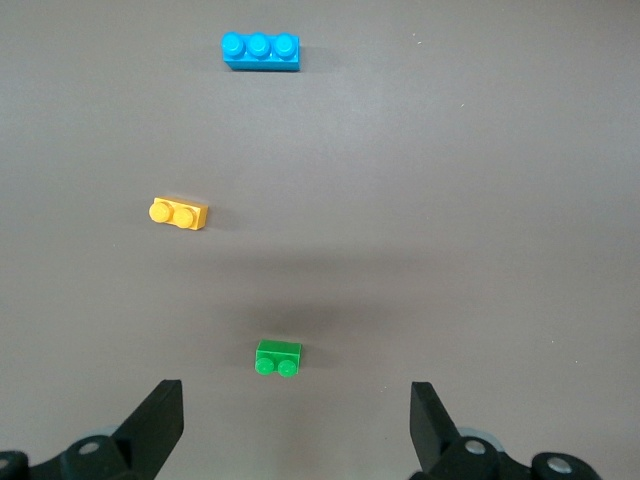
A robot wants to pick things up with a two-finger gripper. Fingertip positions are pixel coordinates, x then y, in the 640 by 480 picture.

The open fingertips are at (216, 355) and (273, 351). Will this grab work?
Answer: No

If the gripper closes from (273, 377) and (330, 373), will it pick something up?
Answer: No

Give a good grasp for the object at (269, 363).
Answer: [[252, 347], [303, 362]]

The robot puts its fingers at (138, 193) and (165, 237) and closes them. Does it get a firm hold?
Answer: No

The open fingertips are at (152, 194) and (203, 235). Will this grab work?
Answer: Yes

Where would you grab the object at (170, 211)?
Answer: [[177, 233], [188, 190]]

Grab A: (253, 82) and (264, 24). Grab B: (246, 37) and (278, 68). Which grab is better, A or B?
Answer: A

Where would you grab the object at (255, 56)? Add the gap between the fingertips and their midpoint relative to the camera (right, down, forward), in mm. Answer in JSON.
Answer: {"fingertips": [[262, 30], [263, 75]], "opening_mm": 55, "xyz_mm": [-78, -246, 496]}

